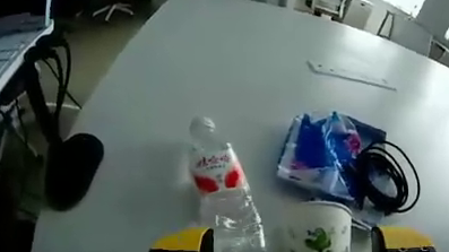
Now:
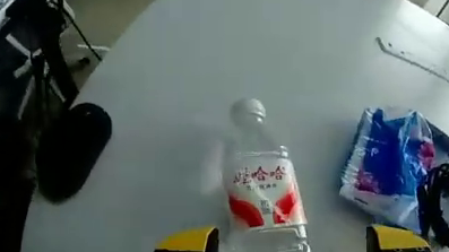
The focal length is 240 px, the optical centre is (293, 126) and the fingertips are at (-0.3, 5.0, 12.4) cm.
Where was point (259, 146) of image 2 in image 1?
[212, 145]
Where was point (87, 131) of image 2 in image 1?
[84, 153]
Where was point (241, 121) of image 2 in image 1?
[198, 133]
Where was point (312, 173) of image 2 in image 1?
[255, 165]
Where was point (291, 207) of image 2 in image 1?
[240, 189]
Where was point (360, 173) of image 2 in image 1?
[292, 160]
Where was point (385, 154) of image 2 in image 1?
[312, 145]
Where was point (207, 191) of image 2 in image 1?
[181, 189]
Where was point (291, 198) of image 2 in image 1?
[239, 183]
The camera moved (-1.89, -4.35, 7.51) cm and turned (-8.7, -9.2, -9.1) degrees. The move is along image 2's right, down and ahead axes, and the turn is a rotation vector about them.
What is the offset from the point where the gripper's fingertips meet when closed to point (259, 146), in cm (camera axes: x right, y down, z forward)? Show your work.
In image 1: (212, 145)
Lens distortion: small
Corrected for the turn = (212, 145) rotated by (8.7, 9.2, 9.1) degrees = (254, 99)
Disparity in y = 99 - 146 = -47 px
Pixels from centre = 99 - 126 = -27 px
Depth = (focal length * move down - pixels from centre * move ahead) / disparity = (240 * (-4.35) - (-27) * 7.51) / (-47) = (-1044 - (-202.77)) / (-47) = -841.23 / (-47) = 17.9 cm
Right of the camera = (x - centre x) * depth / focal length = (259 - 293) * 17.9 / 240 = -2.5 cm
Down from the camera = (y - centre y) * depth / focal length = (146 - 126) * 17.9 / 240 = 1.5 cm
Offset = (right, down, depth) - fingertips = (-2.5, 1.5, 17.9) - (-0.3, 5.0, 12.4) = (-2.2, -3.5, 5.5) cm
Between the fingers? no
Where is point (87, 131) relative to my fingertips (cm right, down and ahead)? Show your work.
In image 1: (84, 153)
Lens distortion: too large to triangulate
Depth by eye ≈ 15.4 cm
Right of the camera ≈ -18.3 cm
Down from the camera ≈ 0.5 cm
Offset = (right, down, depth) - fingertips = (-18.3, 0.5, 15.4) - (-0.3, 5.0, 12.4) = (-18.0, -4.5, 3.0) cm
Between the fingers? no
